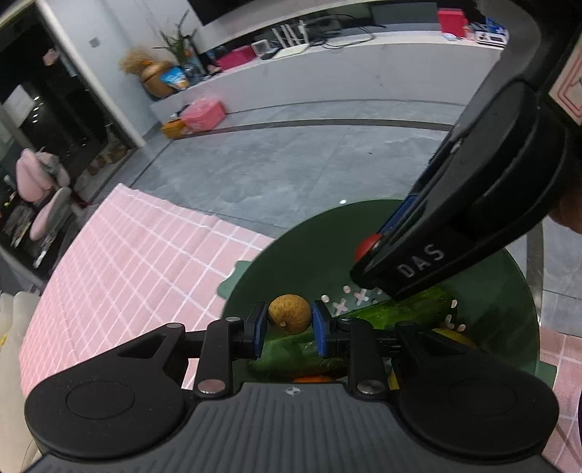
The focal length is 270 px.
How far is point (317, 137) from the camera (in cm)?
121.6
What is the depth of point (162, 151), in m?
2.066
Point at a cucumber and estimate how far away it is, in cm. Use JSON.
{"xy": [411, 306], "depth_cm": 17.2}
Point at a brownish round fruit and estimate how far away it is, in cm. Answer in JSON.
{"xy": [290, 314], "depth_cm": 14.3}
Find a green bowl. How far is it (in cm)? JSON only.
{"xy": [502, 302], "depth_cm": 12.3}
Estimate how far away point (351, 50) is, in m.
1.074
